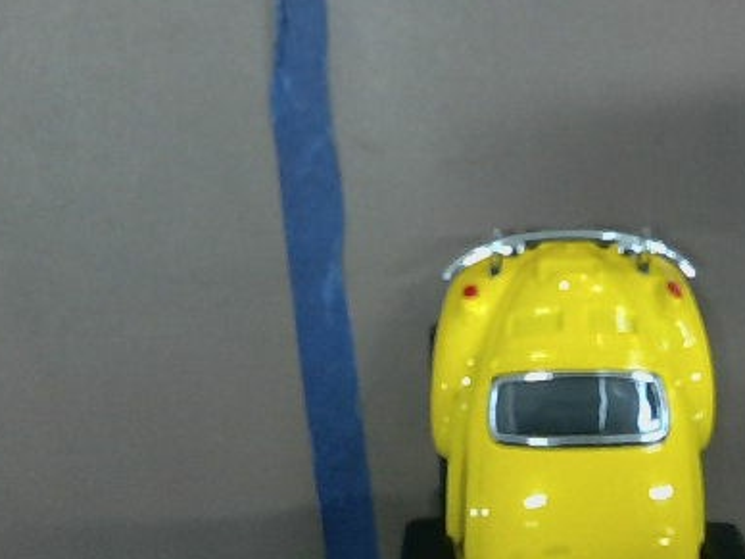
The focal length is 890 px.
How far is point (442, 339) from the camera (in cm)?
13.9
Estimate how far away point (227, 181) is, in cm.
16.0
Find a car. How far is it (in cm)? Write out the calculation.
Location: (575, 406)
Edge pixels: (446, 472), (699, 472)
Size in the image = 699 − 446 = 253 px
True size ≈ 3.7 cm
Depth = focal length × true size ÷ size in the image = 890 × 3.7 ÷ 253 = 13.0 cm
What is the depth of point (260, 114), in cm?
15.8
